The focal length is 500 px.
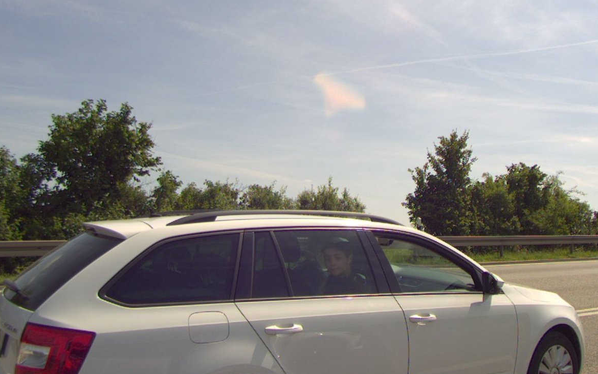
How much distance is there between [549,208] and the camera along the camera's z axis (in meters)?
22.2

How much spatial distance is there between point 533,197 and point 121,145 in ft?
59.7

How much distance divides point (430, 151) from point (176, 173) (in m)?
11.5

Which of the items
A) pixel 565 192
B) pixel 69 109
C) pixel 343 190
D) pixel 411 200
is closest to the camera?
pixel 69 109

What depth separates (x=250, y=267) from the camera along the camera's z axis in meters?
4.15

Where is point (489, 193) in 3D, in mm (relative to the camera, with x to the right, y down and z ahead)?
(8285, 315, 22166)

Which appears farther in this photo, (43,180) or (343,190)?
(343,190)

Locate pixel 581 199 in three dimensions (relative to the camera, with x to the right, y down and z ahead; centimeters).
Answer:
(1390, 58, 2511)

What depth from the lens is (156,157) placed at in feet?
53.6

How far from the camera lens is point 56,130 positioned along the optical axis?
14.6 metres

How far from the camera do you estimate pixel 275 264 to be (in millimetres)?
4319

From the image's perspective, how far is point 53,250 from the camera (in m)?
2.23

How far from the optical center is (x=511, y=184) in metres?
23.2

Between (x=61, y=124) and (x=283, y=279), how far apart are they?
13.1 m

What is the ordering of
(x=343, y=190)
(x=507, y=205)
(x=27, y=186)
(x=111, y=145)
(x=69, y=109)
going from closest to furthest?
(x=27, y=186), (x=111, y=145), (x=69, y=109), (x=343, y=190), (x=507, y=205)

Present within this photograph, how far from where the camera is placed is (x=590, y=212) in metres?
25.9

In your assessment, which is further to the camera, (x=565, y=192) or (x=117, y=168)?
(x=565, y=192)

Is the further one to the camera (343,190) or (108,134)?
(343,190)

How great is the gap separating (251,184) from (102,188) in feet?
15.4

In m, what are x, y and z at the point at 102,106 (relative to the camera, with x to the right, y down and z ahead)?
(-5.78, -2.25, 14.71)

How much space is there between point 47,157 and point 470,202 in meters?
15.8

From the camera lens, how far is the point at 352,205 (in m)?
18.6

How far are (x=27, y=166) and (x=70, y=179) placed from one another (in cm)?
113
